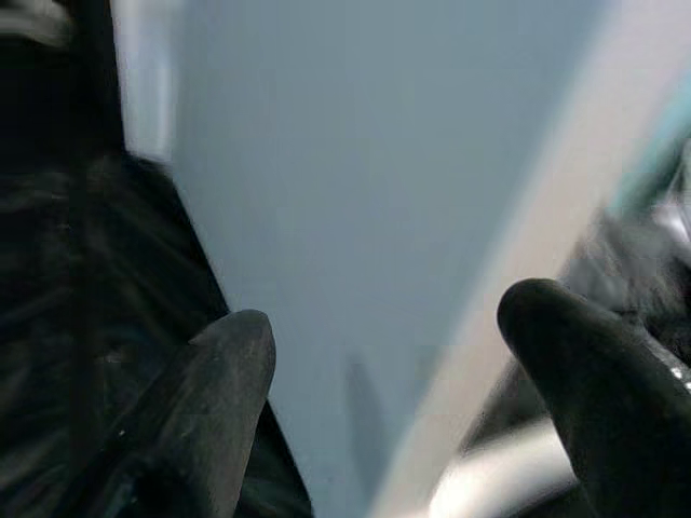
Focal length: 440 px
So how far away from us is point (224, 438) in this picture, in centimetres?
7 cm.
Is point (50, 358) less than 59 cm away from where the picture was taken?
Yes.
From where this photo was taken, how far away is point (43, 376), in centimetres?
I'd say 30 cm.
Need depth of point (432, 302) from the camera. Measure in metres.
About 0.15 m from the camera.
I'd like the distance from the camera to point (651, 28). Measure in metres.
0.10 m or so.
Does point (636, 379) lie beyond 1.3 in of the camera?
Yes.
